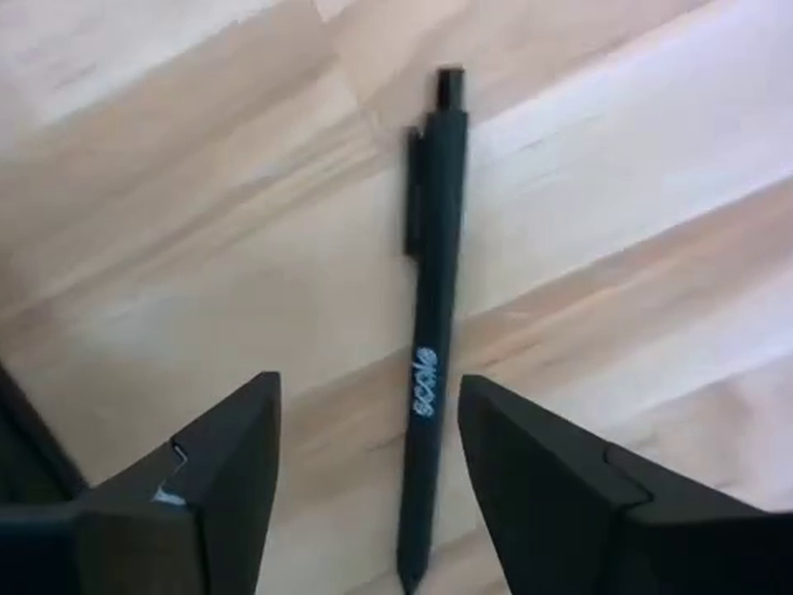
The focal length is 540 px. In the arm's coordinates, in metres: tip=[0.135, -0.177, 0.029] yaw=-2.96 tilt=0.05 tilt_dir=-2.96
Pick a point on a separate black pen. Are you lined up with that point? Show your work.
Separate black pen: at (432, 333)
Going straight down, the gripper lands at: (352, 330)
Gap right in the picture ≈ 0.019 m
Gap up in the picture ≈ 0.002 m
Picture right, in the arm's axes = (cos(yaw), sin(yaw)) = (cos(-2.96), sin(-2.96)) = (-0.984, -0.181)
Picture up, in the arm's axes = (-sin(yaw), cos(yaw)) = (0.181, -0.984)
Move = gap right · picture right + gap up · picture up = 0.019 · (-0.984, -0.181) + 0.002 · (0.181, -0.984) = (-0.018, -0.005) m
Target = tip + move = (0.135, -0.177) + (-0.018, -0.005) = (0.117, -0.182) m
Length of the move = √((-0.018)² + (-0.005)²) = 0.019 m
Lined up (within 0.02 m)? 0.019 < 0.02, so yes
